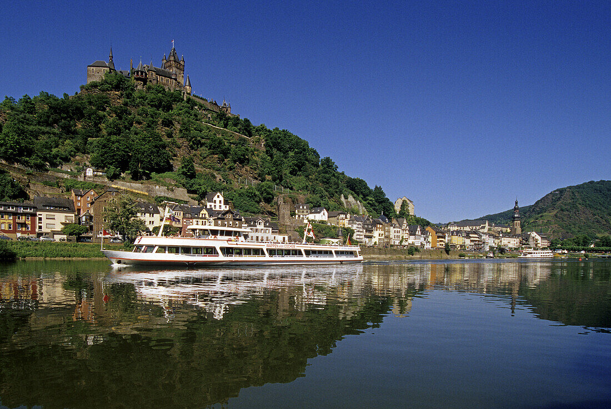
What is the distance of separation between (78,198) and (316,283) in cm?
5553

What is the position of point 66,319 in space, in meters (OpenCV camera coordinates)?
(-9.64, 4.66, 17.14)

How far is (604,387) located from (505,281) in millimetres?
34974

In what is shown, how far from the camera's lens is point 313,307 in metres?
22.0

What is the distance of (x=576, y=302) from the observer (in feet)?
88.7

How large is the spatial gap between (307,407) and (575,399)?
6.60 meters

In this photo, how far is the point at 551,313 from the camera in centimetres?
2258

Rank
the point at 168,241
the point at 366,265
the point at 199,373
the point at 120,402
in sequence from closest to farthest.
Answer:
1. the point at 120,402
2. the point at 199,373
3. the point at 168,241
4. the point at 366,265

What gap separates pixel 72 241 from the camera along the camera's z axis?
6325cm

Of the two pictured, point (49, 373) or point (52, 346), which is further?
point (52, 346)

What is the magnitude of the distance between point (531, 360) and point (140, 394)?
11.6m

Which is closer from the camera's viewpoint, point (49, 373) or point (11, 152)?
point (49, 373)

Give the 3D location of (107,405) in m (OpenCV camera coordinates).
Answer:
(-4.28, 4.35, 9.20)

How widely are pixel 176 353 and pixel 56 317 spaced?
318 inches

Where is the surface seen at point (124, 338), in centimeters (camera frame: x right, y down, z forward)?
(-615, 454, 1441)

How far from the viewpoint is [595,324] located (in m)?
19.4

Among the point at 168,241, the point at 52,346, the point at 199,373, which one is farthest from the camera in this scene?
the point at 168,241

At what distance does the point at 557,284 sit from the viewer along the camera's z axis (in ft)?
129

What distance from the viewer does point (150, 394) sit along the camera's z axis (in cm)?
980

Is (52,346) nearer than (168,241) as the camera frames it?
Yes

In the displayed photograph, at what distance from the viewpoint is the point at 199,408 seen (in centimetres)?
925

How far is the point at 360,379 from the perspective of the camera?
1120 cm

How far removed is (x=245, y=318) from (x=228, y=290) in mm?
10107
